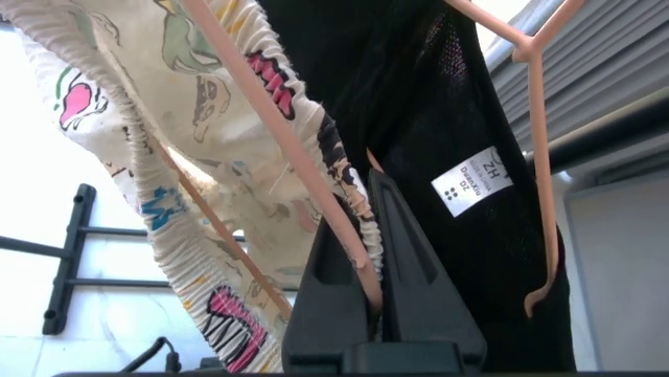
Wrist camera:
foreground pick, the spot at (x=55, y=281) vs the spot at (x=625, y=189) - the spot at (x=55, y=281)
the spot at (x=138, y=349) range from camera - 0.885 m
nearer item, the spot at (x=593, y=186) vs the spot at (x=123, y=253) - the spot at (x=123, y=253)
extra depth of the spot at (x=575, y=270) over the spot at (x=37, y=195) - 0.352 m
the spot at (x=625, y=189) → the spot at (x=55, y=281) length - 1.711 m
